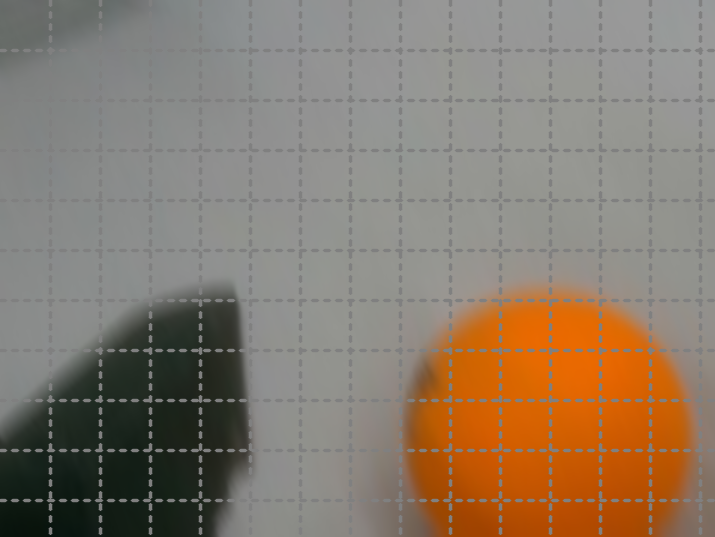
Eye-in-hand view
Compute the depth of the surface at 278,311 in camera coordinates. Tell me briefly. Estimated at 16.4 centimeters.
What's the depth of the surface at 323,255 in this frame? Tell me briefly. Somewhere near 17.1 centimeters.
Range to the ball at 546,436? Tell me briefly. About 9.8 centimeters.
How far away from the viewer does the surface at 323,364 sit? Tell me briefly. Looks like 15.5 centimeters.
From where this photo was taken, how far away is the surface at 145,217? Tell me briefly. Maybe 18.7 centimeters.
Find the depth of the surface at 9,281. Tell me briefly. Somewhere near 18.2 centimeters.
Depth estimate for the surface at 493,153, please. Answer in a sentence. I'd estimate 18.0 centimeters.
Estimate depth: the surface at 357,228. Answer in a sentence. I'd estimate 17.4 centimeters.
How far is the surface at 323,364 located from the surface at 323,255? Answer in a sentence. It's about 2.6 centimeters.
